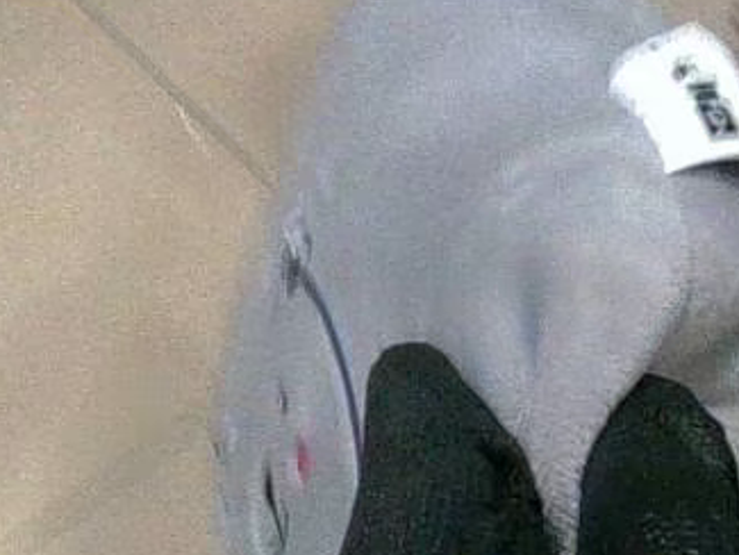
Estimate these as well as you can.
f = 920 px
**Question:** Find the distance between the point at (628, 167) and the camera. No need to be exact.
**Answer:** 11 cm

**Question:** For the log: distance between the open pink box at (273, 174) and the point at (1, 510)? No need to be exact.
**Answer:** The camera can't see the open pink box from here.

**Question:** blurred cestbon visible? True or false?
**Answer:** false

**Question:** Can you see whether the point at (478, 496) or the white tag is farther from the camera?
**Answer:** the white tag

